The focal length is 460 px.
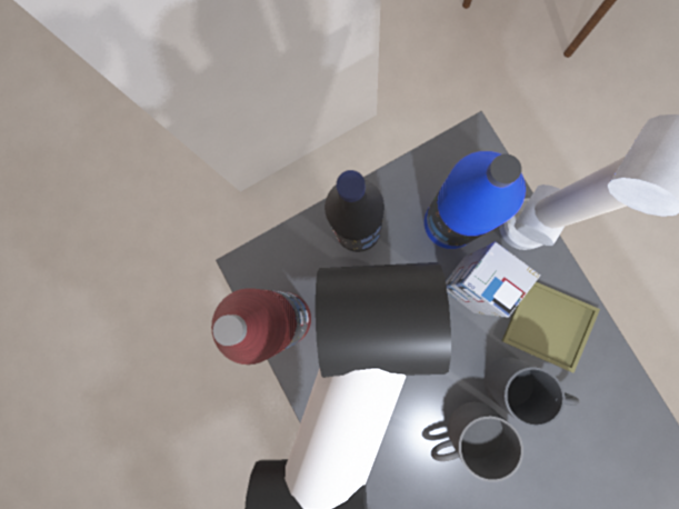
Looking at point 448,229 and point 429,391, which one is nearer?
point 448,229

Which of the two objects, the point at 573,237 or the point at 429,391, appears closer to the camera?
the point at 429,391

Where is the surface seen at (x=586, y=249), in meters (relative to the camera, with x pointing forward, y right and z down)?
(1.496, 0.791, -0.016)

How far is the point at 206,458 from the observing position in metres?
1.51

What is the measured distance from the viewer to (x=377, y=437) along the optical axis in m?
0.43

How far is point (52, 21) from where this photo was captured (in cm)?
63.2

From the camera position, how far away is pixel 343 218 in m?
0.55

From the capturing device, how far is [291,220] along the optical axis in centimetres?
78.2

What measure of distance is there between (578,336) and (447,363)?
0.44 m

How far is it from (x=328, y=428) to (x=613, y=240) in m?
1.41

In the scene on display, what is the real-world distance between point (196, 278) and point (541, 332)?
3.813ft

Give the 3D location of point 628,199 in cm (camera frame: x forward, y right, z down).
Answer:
(42.5, 26.3, -5.0)

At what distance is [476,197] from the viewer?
50.0cm

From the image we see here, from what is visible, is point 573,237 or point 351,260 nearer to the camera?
point 351,260

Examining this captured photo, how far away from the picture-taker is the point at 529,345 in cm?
73.4

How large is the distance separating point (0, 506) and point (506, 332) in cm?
176.3

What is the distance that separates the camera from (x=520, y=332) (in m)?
0.74
